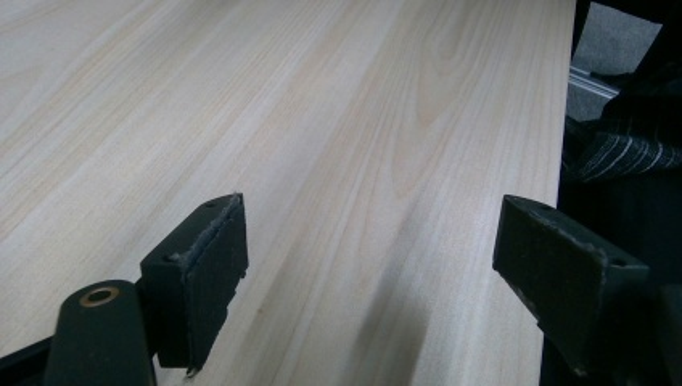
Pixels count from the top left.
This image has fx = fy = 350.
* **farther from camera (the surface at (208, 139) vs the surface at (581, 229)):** the surface at (208, 139)
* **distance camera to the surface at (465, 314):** 13.1 cm
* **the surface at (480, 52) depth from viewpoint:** 20.1 cm
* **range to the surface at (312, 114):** 16.4 cm
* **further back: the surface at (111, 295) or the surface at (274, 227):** the surface at (274, 227)
